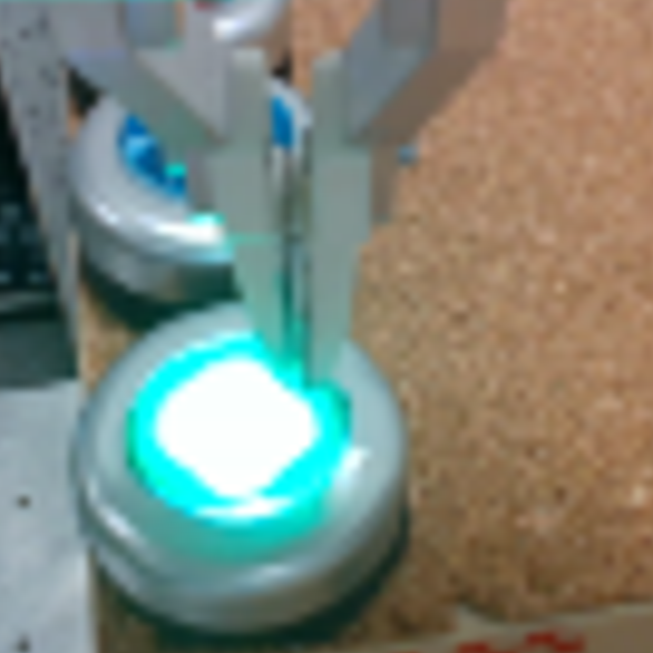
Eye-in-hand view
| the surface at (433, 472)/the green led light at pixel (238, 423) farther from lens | The surface at (433, 472) |
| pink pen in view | 0 |
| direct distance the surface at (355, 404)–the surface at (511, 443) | 53 mm |
